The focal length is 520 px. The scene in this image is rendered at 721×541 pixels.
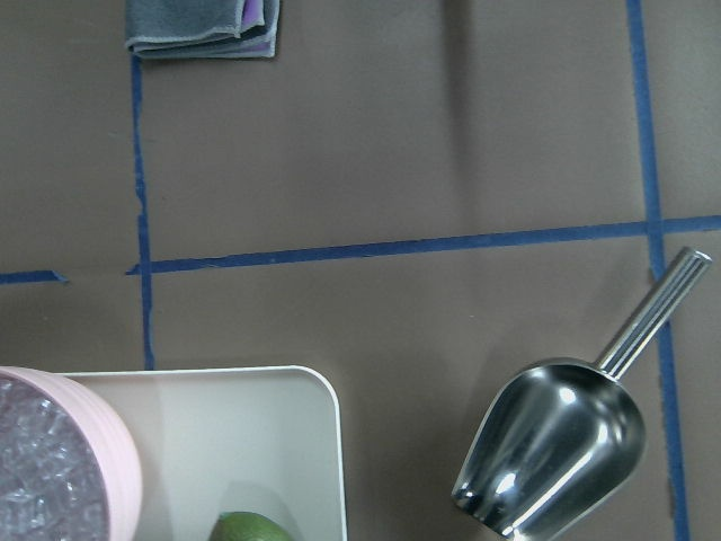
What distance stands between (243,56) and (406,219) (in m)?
0.193

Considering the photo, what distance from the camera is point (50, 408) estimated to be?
0.390 meters

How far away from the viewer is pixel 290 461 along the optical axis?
0.417 metres

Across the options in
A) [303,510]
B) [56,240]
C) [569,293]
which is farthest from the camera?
[56,240]

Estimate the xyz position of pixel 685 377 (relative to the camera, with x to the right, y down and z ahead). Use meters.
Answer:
(0.232, 0.077, 0.372)

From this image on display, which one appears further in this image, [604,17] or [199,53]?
[199,53]

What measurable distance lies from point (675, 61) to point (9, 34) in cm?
56.6

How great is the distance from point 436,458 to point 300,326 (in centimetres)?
14.8

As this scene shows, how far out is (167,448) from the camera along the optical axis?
43.6 centimetres

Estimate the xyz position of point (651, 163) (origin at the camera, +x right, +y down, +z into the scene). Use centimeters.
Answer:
(21.1, -7.6, 37.9)

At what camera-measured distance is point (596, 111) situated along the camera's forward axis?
1.267 ft

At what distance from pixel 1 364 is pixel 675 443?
22.09 inches

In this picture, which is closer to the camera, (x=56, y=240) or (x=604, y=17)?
(x=604, y=17)

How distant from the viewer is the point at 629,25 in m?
0.384

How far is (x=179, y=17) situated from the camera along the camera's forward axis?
1.422 ft

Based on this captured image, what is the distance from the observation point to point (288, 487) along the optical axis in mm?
417

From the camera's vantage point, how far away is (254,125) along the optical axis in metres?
0.434

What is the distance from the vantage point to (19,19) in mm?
476

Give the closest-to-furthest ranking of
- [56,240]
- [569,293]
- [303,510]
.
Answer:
[569,293] < [303,510] < [56,240]

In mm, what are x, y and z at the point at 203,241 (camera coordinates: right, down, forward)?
(-134, -23, 439)

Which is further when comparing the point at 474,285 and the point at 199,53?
the point at 199,53

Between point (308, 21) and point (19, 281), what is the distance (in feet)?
1.125

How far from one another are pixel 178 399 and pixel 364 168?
0.806ft
